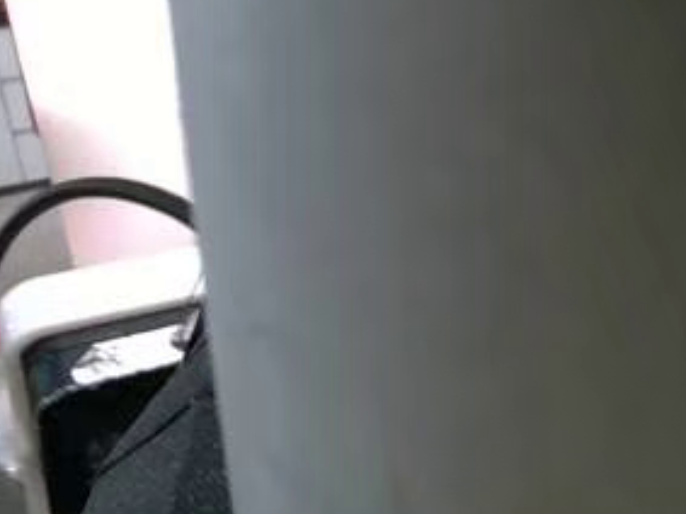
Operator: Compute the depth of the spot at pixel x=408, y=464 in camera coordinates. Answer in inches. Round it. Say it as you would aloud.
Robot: Two inches
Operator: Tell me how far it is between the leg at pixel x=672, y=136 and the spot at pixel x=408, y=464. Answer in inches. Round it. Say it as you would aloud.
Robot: One inch
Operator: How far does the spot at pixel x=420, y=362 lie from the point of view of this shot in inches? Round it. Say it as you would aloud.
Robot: Two inches
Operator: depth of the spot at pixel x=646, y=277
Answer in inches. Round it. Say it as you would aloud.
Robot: Two inches
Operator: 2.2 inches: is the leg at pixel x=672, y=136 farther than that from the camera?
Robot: No
